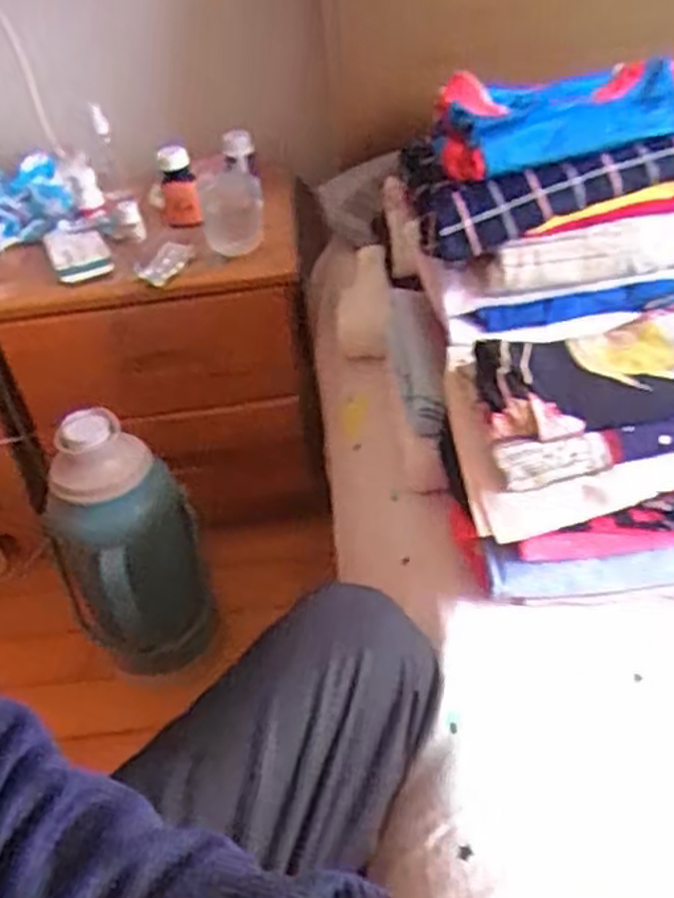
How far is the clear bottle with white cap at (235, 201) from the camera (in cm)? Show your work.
Endpoints: (225, 133), (238, 257)
Physical span ~ 17.5 cm
Span in pixels = sqrt((238 - 225)**2 + (257 - 133)**2) = 125 px
Focal length ~ 850 px
Depth = focal length * physical span / span in pixels = 850 * 17.5 / 125 = 119.0 cm
